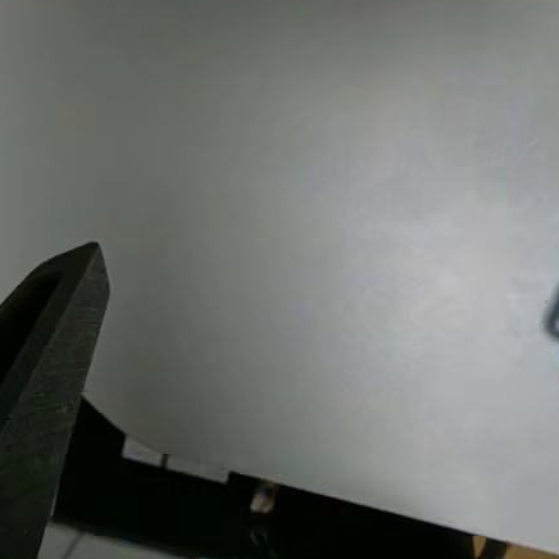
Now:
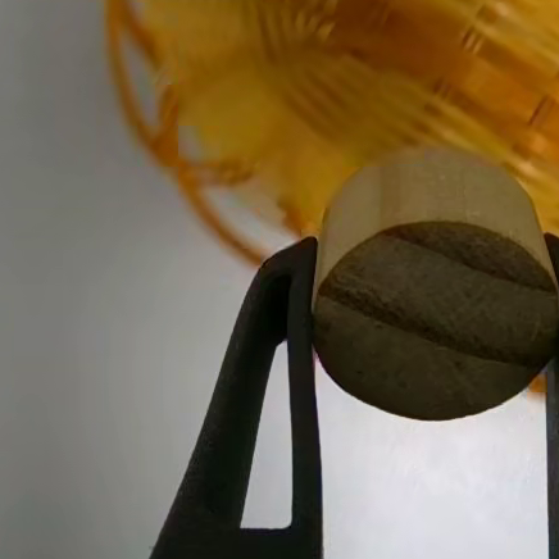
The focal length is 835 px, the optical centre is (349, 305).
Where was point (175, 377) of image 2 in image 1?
out of view
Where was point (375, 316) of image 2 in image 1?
moved
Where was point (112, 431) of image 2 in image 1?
out of view
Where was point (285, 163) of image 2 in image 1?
out of view
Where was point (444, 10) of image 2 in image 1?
out of view
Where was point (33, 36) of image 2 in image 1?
out of view
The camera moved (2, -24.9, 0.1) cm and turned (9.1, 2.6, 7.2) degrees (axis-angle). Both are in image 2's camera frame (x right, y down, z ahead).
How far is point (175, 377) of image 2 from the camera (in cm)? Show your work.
In image 1: out of view, so can't triangulate
Depth by eye: about 21.3 cm
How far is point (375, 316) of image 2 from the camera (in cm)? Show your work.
In image 1: it moved, so can't triangulate
Depth by eye: about 10.0 cm
